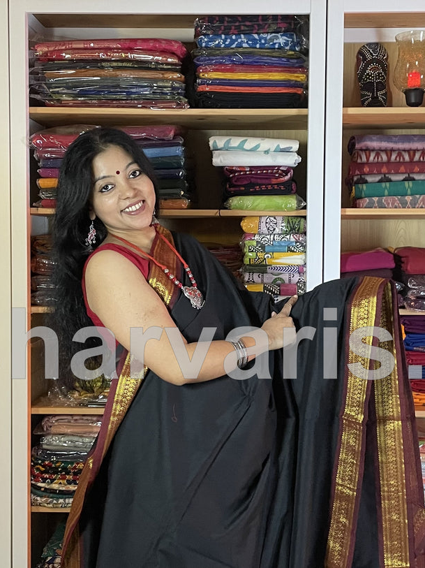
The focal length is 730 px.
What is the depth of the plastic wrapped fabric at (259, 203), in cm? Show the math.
Edges: (224, 204), (304, 202)
True span ≈ 26.7 cm
Apparent span = √((304 − 224)² + (204 − 202)²) = 80 px
Depth = focal length × true span ÷ apparent span = 730 × 26.7 ÷ 80 = 243.6 cm
